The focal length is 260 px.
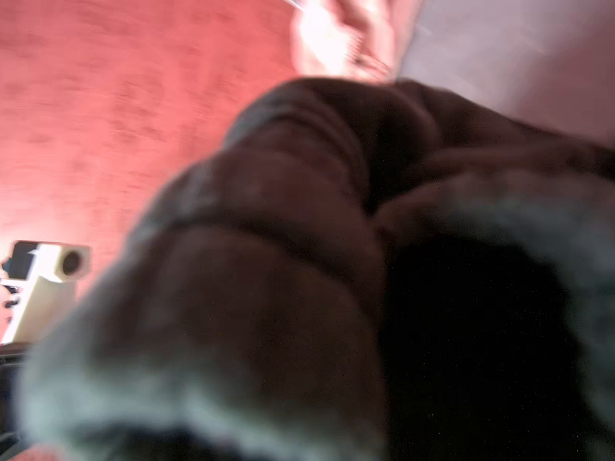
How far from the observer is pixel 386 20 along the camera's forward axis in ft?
1.04

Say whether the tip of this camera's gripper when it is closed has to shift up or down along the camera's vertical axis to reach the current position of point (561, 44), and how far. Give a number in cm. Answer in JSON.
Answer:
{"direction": "up", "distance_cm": 17.0}

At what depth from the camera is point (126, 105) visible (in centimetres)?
44.5

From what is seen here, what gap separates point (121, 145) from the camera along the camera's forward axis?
45.6cm

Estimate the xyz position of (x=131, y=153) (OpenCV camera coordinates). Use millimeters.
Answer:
(-306, -127, 464)

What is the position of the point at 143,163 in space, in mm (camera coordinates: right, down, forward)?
(-293, -114, 474)

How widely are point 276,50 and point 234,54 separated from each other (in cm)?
8.6

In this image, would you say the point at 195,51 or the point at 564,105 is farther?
the point at 195,51

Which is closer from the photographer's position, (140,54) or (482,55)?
(482,55)

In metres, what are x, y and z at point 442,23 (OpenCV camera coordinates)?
(0.144, -0.206, 0.264)

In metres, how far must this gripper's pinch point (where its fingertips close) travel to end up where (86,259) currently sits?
0.28

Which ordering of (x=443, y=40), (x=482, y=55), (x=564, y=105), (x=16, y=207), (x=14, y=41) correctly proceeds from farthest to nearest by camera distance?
(x=16, y=207) > (x=14, y=41) > (x=443, y=40) > (x=482, y=55) > (x=564, y=105)

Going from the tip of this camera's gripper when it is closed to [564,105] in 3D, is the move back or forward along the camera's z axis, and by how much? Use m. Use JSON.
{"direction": "forward", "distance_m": 0.069}

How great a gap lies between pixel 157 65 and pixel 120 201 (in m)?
0.23

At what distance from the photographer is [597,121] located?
149 millimetres

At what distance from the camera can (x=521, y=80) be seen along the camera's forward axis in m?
0.19

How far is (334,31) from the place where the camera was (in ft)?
1.13

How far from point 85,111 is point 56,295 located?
32.2 cm

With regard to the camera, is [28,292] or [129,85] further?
[129,85]

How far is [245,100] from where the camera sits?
1.702ft

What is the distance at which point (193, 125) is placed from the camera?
493 mm

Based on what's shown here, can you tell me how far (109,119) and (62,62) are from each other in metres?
0.09

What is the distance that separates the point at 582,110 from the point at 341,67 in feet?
0.86

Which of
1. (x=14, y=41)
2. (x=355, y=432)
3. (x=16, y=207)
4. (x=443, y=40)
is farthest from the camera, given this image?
(x=16, y=207)

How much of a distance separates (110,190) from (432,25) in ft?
1.77

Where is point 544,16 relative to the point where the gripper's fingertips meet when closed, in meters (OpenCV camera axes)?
(0.175, -0.199, 0.087)

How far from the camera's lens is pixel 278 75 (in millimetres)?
535
